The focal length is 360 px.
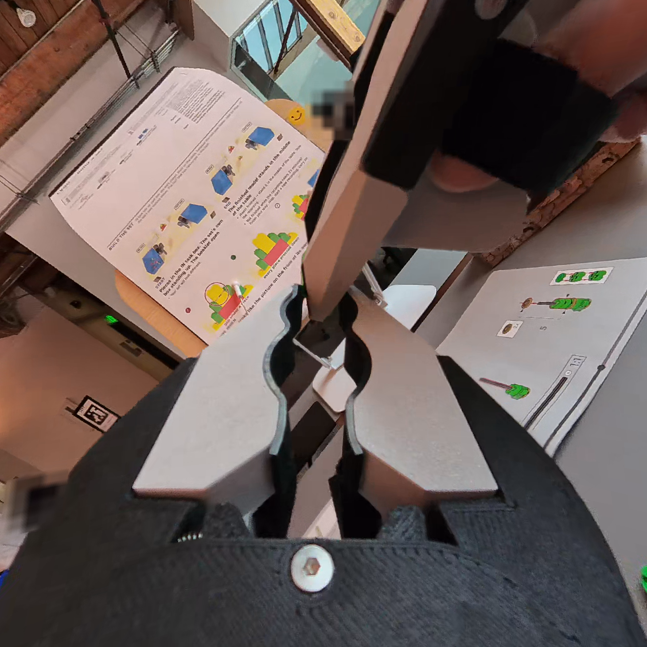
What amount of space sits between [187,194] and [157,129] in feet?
0.370

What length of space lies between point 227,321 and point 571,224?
39.8 cm

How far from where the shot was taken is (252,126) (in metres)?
0.458

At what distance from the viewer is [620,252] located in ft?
0.994

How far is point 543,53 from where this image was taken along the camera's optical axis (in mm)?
77

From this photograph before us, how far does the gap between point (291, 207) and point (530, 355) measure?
0.315 meters

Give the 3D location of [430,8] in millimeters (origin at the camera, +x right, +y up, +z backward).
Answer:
(20, 59, -66)

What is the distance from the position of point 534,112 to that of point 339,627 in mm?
100

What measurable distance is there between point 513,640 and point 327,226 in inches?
3.66

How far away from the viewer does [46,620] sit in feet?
0.161

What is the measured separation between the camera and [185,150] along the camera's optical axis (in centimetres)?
45.8

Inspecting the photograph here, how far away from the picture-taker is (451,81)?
69 millimetres

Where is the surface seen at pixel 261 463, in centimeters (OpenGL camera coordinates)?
(-1.2, -2.7, -7.0)

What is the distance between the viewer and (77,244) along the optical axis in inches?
156.77

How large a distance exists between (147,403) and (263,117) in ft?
1.555

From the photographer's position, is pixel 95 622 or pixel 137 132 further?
pixel 137 132

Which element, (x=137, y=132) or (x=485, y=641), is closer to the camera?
(x=485, y=641)

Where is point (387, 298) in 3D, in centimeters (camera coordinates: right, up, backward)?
(10.6, 4.3, -60.2)

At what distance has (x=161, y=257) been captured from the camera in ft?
1.459

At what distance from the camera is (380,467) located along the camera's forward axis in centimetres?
6.8
